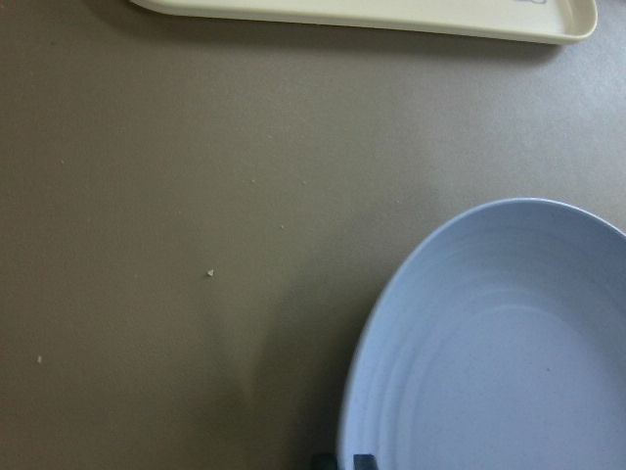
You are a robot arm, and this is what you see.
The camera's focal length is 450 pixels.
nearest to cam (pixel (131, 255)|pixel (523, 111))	pixel (131, 255)
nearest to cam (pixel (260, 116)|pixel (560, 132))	pixel (260, 116)
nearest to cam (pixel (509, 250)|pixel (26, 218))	pixel (26, 218)
